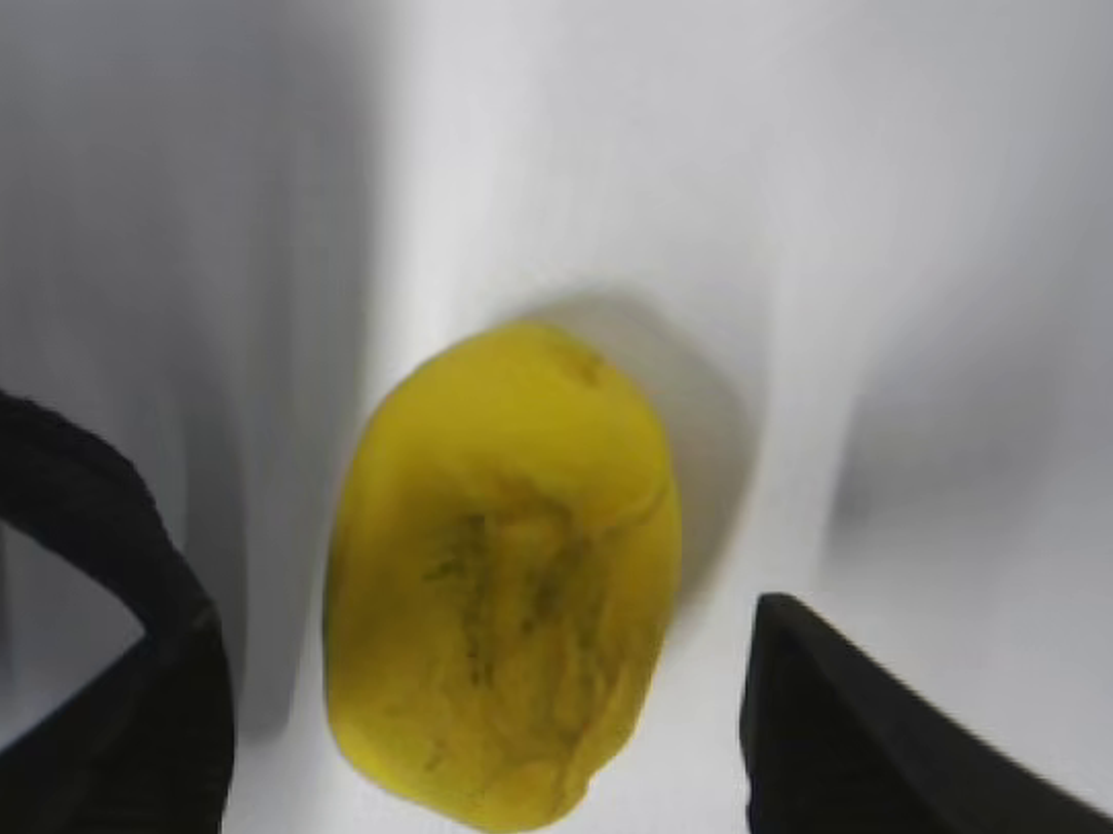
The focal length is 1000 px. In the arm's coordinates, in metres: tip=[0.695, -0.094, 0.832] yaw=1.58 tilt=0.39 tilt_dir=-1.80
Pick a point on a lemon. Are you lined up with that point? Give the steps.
Lemon: at (506, 570)
Where the gripper would land: (479, 666)
Offset right in the image ≈ 0.003 m
Offset up in the image ≈ 0.013 m
Image right, in the arm's axes = (cos(yaw), sin(yaw)) = (cos(1.58), sin(1.58)) = (-0.009, 1.000)
Image up, in the arm's axes = (-sin(yaw), cos(yaw)) = (-1.000, -0.009)
Move = offset right × image right + offset up × image up = 0.003 × (-0.009, 1.000) + 0.013 × (-1.000, -0.009) = (-0.013, 0.003) m
Target = tip + move = (0.695, -0.094) + (-0.013, 0.003) = (0.682, -0.091) m
Distance to move = √((-0.013)² + 0.003²) = 0.013 m
Lined up (within 0.02 m)? 0.013 < 0.02, so yes
